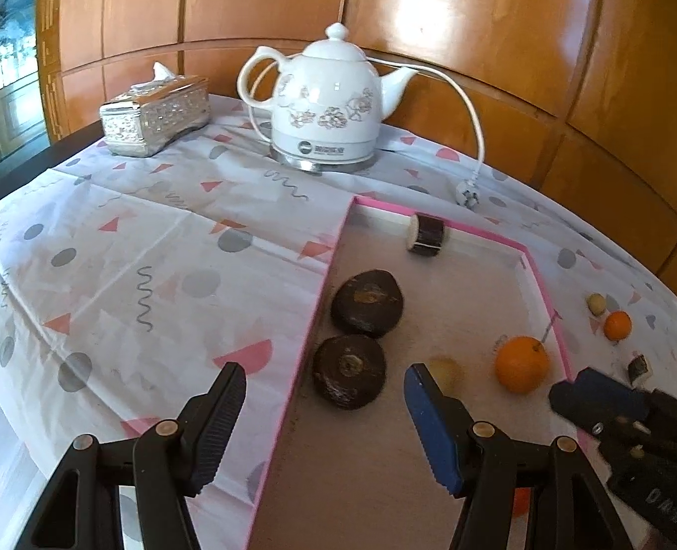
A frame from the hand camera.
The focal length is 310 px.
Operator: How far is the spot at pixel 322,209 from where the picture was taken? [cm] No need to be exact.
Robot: 30 cm
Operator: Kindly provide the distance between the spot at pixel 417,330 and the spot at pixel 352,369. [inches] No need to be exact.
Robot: 3 in
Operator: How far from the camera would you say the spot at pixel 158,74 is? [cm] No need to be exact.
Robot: 36 cm
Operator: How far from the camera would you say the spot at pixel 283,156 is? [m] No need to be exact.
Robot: 0.38 m
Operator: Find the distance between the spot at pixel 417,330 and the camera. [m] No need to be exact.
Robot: 0.21 m
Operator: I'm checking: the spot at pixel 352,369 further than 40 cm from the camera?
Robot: no
